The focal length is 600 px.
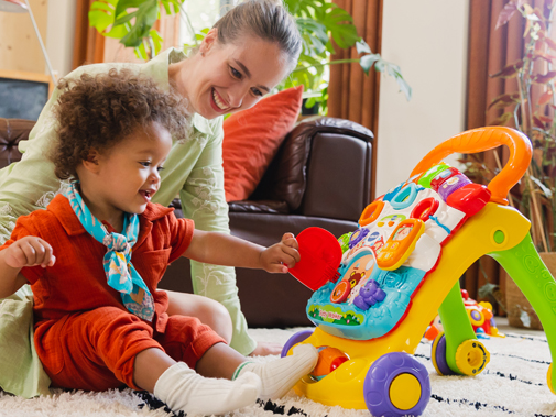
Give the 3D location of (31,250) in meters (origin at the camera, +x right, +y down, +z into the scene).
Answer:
(-0.31, 0.05, 0.75)

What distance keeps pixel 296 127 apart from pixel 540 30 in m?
1.05

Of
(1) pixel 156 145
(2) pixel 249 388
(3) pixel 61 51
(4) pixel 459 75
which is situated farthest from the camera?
(3) pixel 61 51

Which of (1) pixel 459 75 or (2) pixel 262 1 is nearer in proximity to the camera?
(2) pixel 262 1

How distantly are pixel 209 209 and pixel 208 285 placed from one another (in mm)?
171

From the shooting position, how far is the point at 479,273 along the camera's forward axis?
2.66m

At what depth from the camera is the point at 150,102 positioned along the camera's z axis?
94 cm

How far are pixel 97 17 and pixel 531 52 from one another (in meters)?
2.21

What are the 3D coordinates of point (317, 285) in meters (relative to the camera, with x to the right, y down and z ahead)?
(0.07, 0.13, 1.00)

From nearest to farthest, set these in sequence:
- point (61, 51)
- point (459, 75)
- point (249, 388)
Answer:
point (249, 388), point (459, 75), point (61, 51)

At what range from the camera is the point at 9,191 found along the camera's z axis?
1.03 meters

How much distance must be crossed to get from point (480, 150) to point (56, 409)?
0.76 meters

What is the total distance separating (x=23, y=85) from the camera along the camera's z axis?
3.46 metres

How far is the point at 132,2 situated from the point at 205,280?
6.26ft

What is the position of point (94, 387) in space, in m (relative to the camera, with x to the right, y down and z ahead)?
(-0.28, 0.28, 0.91)

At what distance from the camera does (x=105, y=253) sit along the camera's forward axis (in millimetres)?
910

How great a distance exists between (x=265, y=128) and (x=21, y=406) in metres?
1.43

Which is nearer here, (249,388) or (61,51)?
(249,388)

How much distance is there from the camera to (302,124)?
2.08 m

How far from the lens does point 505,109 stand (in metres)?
2.55

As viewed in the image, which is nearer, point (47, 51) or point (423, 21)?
point (423, 21)

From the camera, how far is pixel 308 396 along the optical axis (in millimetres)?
888

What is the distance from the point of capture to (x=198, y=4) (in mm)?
4066
